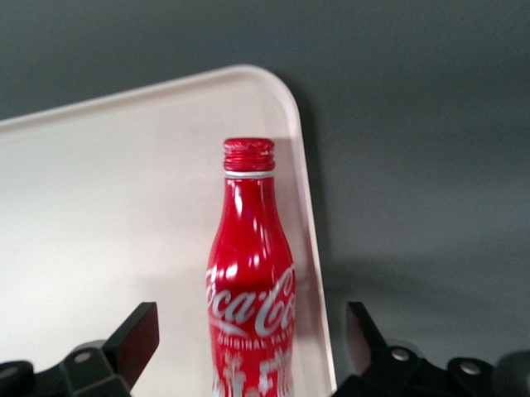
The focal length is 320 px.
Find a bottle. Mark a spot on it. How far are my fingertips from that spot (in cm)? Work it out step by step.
Where the fingertips would meet: pixel (248, 308), depth ≈ 15.5 cm
Bottle: pixel (251, 269), depth ≈ 16.8 cm
Ahead = object depth − fingertip depth = 16.8 − 15.5 = 1.3 cm
Right of the fingertips ≈ 0.1 cm
Down from the fingertips ≈ -1.6 cm
Distance = √(ahead² + right² + down²) = √(1.3² + 0.1² + (-1.6)²) = 2.1 cm
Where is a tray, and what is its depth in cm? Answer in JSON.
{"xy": [111, 179], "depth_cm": 23.7}
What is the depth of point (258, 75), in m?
0.200
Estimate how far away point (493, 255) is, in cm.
18.7
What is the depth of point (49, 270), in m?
0.262
